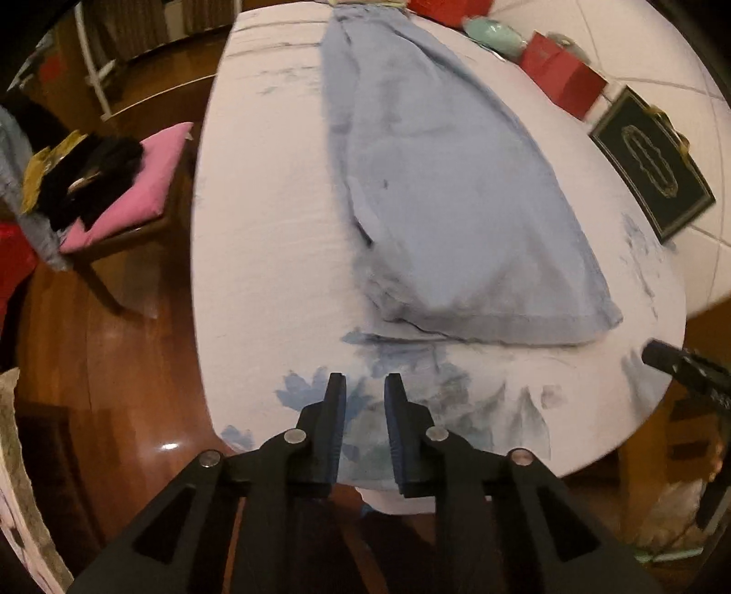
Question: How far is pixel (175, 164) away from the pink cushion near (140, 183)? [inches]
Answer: About 4.1 in

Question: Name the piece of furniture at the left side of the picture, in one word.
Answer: Chair

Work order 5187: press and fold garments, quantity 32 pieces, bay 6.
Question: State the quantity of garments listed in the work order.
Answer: 32 pieces

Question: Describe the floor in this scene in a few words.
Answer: Shiny brown wood

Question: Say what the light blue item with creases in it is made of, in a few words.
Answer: Fabric or cloth

